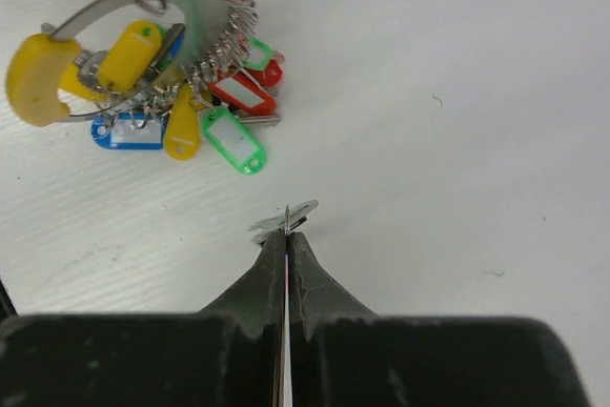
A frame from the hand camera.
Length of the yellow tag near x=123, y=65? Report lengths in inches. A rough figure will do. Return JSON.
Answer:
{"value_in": 2}
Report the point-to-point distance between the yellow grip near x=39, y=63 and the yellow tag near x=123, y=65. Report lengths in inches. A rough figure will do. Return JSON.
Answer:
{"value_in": 5}
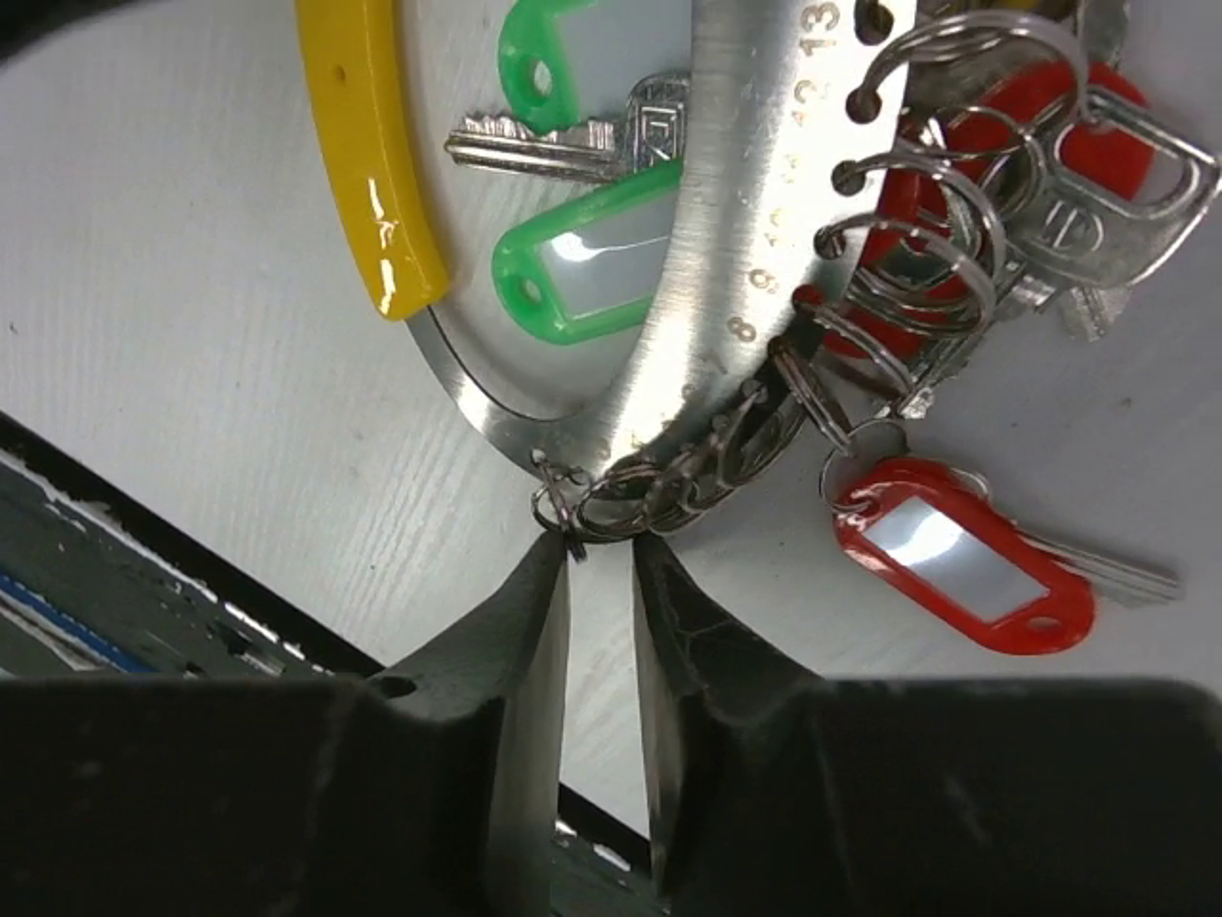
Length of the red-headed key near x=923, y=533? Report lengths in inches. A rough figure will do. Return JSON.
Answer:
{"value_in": 2}
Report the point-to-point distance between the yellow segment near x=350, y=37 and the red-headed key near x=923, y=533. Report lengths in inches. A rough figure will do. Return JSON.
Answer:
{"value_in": 5}
